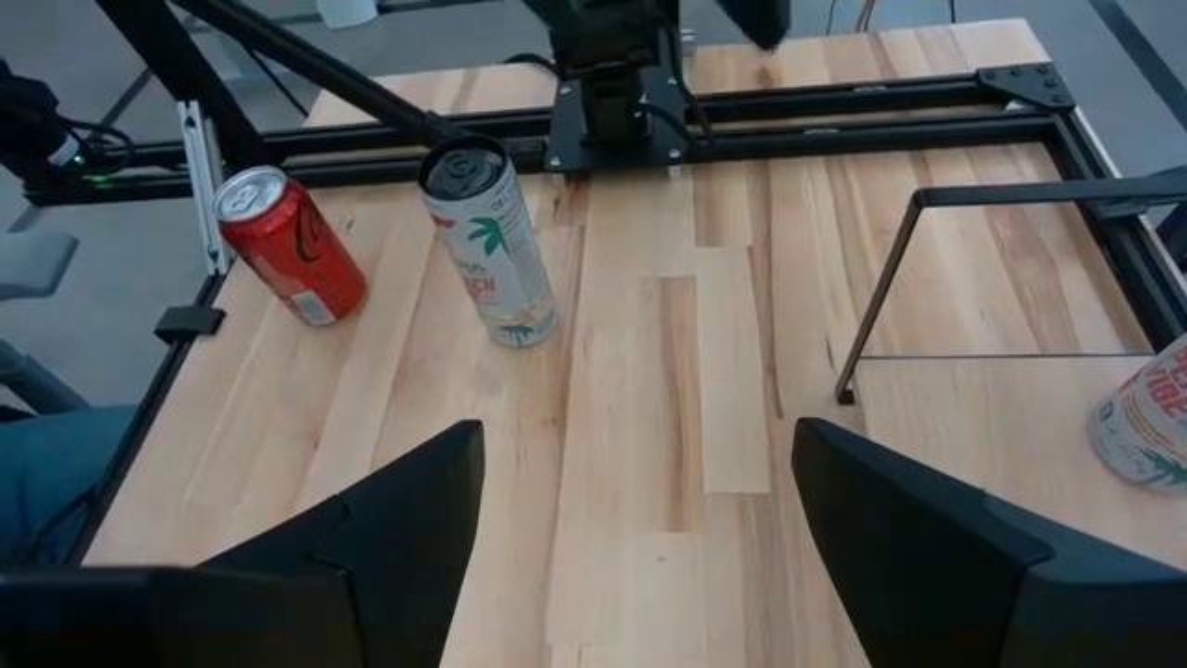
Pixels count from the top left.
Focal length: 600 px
### Estimate the camera's range to the red can at pixel 288,242. (in centimeters)
about 43.5cm

### Check whether the red can at pixel 288,242 measures more than 14cm from side to side. Reply YES or NO.
NO

### length the red can at pixel 288,242 please
(in centimeters)
about 13.1cm

